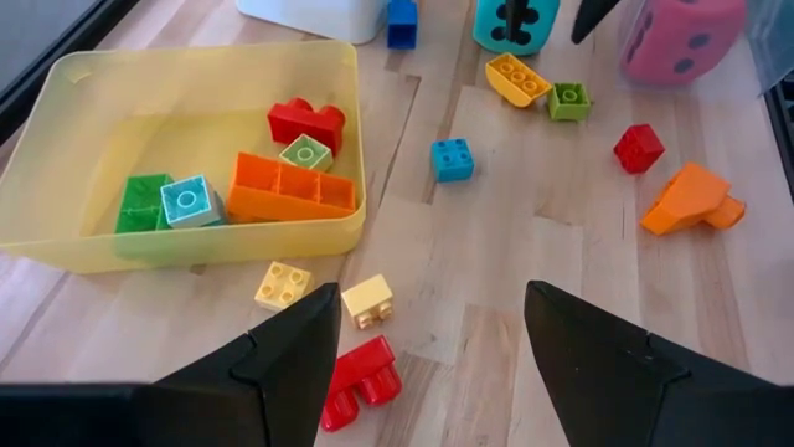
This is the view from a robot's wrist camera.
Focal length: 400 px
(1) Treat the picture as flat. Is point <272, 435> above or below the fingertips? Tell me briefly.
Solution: In the picture, point <272, 435> is below the fingertips.
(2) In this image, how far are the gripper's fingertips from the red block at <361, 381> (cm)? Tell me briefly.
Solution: The red block at <361, 381> is located 17.5 cm from the end effector's fingertips.
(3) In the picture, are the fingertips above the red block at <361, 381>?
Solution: Yes.
